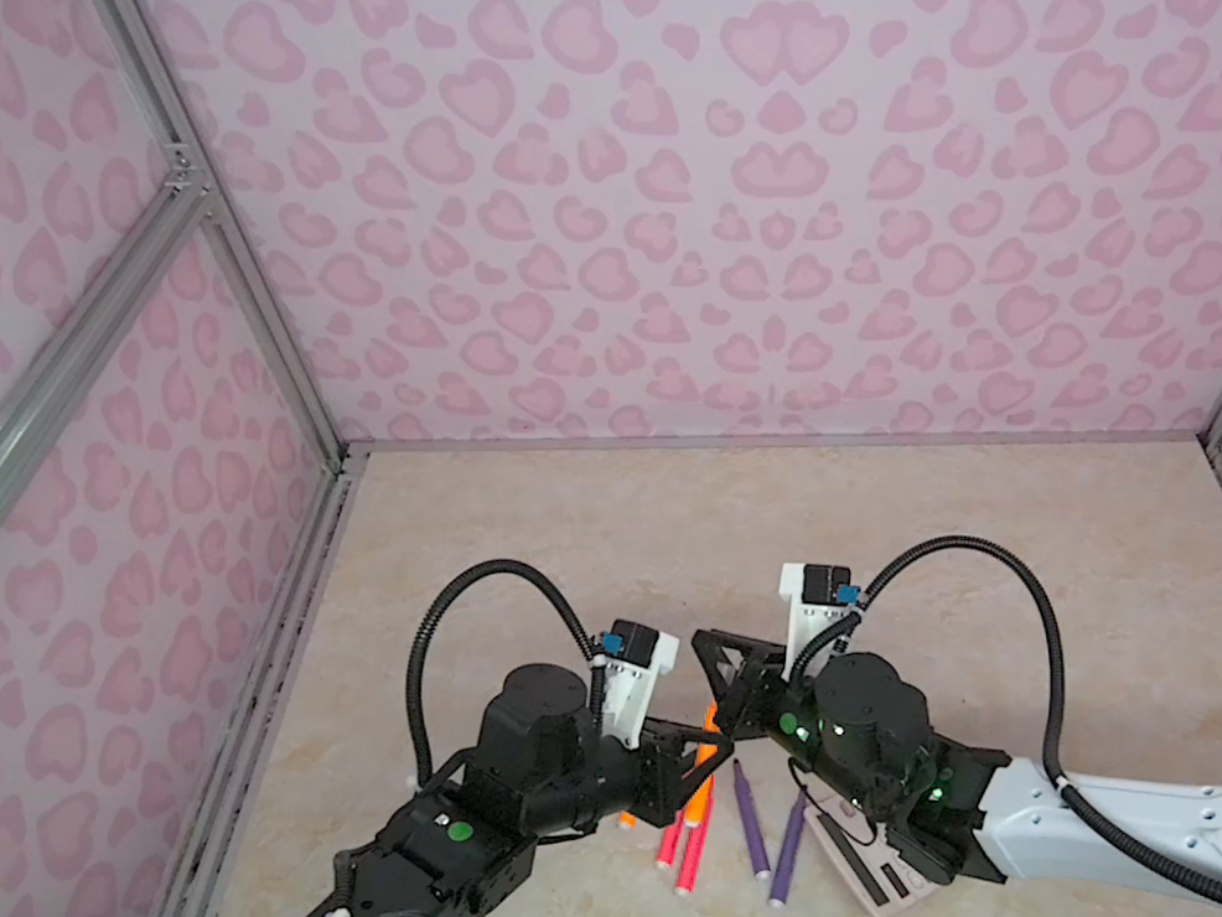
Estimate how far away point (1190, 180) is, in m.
0.987
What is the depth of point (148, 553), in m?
0.909
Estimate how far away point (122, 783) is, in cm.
86.7
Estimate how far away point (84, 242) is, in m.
0.815
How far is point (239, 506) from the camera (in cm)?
107.3
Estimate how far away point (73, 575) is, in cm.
79.6
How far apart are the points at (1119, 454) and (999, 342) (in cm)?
23.2
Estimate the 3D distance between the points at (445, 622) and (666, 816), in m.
0.219
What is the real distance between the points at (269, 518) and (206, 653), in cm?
20.2
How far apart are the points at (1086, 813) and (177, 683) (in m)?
0.879
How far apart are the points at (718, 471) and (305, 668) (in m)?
0.541
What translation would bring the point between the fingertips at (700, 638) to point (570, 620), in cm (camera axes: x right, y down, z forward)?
-9.4, -2.6, -9.4
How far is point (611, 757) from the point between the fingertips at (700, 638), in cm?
13.8
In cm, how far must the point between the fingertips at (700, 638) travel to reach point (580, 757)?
15.7
